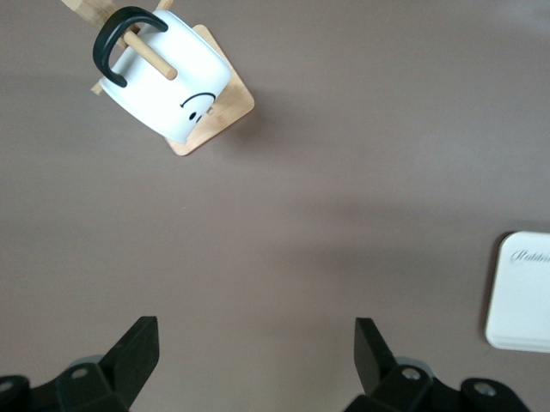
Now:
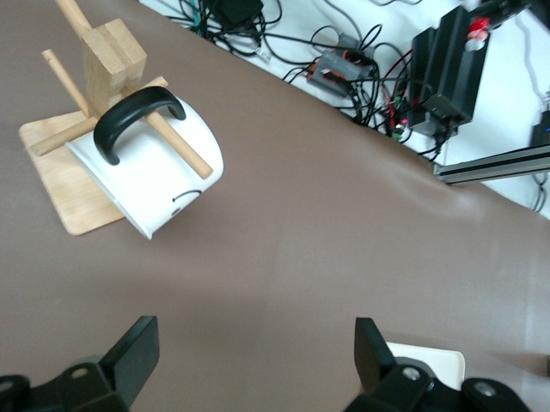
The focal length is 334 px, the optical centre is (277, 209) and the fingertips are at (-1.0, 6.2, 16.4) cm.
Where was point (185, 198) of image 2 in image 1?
[196, 103]
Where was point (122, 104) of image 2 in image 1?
[103, 29]
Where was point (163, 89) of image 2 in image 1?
[133, 8]
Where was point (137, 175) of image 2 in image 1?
[143, 91]
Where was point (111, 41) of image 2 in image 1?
out of view
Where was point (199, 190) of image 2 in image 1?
[208, 93]
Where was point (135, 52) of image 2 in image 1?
out of view
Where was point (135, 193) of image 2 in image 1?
[146, 106]
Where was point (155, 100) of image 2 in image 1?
[123, 20]
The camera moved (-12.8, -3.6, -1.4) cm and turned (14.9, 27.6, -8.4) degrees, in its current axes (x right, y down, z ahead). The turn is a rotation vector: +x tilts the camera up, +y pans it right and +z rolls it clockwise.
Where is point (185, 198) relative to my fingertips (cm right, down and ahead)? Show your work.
In image 1: (196, 103)
Lens distortion: small
With the camera's turn undone = (196, 103) rotated by (-14.9, -27.6, 8.4) degrees = (13, 153)
Parallax in x = 13 - 185 = -172 px
Pixels from centre = 13 - 277 = -264 px
Depth = (focal length × move right - pixels from centre × move ahead) / parallax = (334 × (-12.8) - (-264) × (-1.4)) / (-172) = (-4275.2 - 369.6) / (-172) = -4644.8 / (-172) = 27.0 cm
Right of the camera = (x - centre x) × depth / focal length = (185 - 277) × 27.0 / 334 = -7.4 cm
Down from the camera = (y - centre y) × depth / focal length = (198 - 209) × 27.0 / 334 = -0.9 cm
Offset = (right, down, depth) - fingertips = (-7.4, -0.9, 27.0) - (-1.0, 6.2, 16.4) = (-6.4, -7.1, 10.6) cm
If I closed now, would that point be between the fingertips? no
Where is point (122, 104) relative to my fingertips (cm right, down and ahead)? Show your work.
In image 1: (103, 29)
Lens distortion: small
With the camera's turn undone = (103, 29) rotated by (-14.9, -27.6, 8.4) degrees = (-105, 34)
Parallax in x = -105 - 122 = -227 px
Pixels from centre = -105 - 277 = -382 px
Depth = (focal length × move right - pixels from centre × move ahead) / parallax = (334 × (-12.8) - (-382) × (-1.4)) / (-227) = (-4275.2 - 534.8) / (-227) = -4810 / (-227) = 21.2 cm
Right of the camera = (x - centre x) × depth / focal length = (122 - 277) × 21.2 / 334 = -9.8 cm
Down from the camera = (y - centre y) × depth / focal length = (104 - 209) × 21.2 / 334 = -6.7 cm
Offset = (right, down, depth) - fingertips = (-9.8, -6.7, 21.2) - (-1.0, 6.2, 16.4) = (-8.8, -12.9, 4.8) cm
If I closed now, would that point be between the fingertips? no
